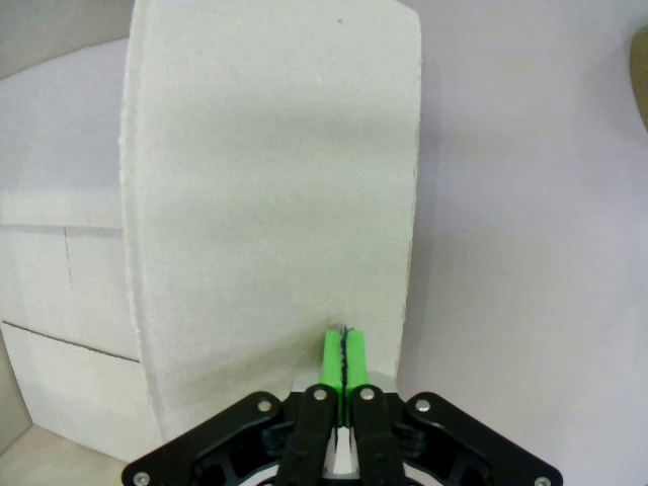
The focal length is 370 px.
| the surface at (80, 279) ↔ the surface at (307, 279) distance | 189 millimeters. |
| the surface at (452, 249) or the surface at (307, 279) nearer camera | The surface at (307, 279). |
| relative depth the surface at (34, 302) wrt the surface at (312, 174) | 102 millimeters. |
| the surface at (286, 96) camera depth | 114 millimeters. |
